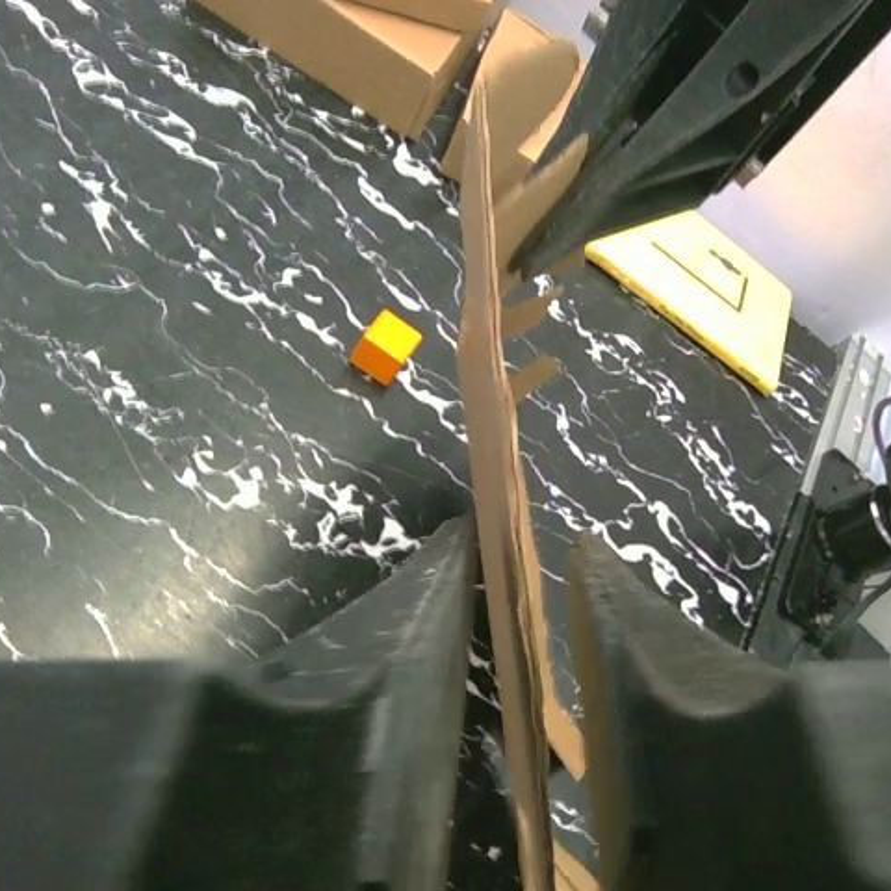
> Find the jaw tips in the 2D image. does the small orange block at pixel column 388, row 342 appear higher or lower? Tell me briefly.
In the 2D image, the small orange block at pixel column 388, row 342 appears higher than the jaw tips.
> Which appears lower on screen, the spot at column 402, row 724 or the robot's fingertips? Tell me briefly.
The spot at column 402, row 724 is lower in the picture.
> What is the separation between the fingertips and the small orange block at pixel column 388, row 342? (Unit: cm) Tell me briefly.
My estimate: 31.4 centimetres.
